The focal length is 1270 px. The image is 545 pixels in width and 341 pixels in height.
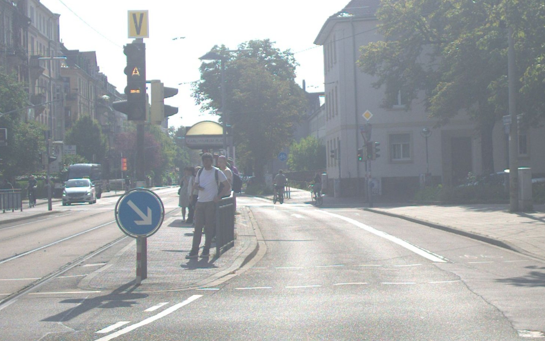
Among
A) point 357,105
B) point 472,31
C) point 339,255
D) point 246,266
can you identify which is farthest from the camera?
point 357,105

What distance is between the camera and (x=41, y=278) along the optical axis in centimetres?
1888

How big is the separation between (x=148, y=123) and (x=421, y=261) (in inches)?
268

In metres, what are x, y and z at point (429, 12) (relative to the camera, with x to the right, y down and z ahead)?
(7.79, -7.81, 63.12)

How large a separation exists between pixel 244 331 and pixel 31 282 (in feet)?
21.6

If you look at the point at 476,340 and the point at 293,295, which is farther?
the point at 293,295

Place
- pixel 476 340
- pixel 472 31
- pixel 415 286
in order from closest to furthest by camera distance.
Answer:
pixel 476 340 → pixel 415 286 → pixel 472 31

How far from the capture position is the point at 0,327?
42.0ft

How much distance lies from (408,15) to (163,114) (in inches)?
1905

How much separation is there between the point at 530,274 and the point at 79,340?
31.0ft

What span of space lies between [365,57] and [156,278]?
185ft

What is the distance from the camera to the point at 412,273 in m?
19.6

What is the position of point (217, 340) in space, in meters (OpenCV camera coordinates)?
(-0.50, 1.52, 11.53)

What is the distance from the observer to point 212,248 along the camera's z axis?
72.3ft

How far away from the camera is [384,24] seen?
7274 cm

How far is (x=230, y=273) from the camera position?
19.1 m

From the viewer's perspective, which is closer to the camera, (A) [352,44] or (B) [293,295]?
(B) [293,295]

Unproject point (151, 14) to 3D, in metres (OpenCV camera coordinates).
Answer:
(-1.71, -2.18, 18.04)

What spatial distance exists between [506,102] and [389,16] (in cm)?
2175

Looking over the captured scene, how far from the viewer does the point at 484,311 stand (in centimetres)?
1380

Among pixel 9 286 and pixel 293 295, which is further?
pixel 9 286

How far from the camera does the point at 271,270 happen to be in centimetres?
2032

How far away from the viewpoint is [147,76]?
58.1ft
